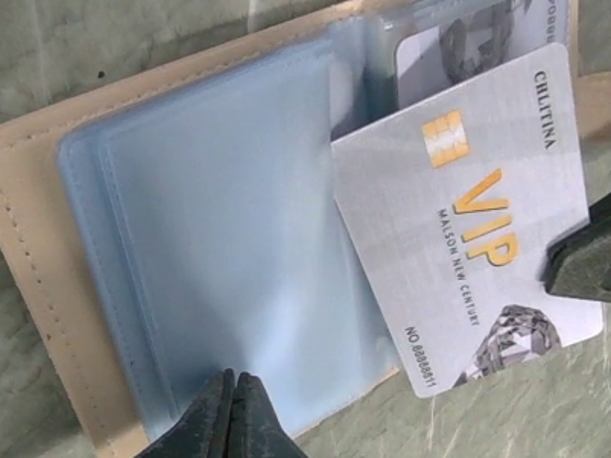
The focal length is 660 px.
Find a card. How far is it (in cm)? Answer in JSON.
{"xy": [461, 194], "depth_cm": 14.8}
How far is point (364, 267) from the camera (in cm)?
15.5
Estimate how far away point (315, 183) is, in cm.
13.9
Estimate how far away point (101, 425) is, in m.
0.14
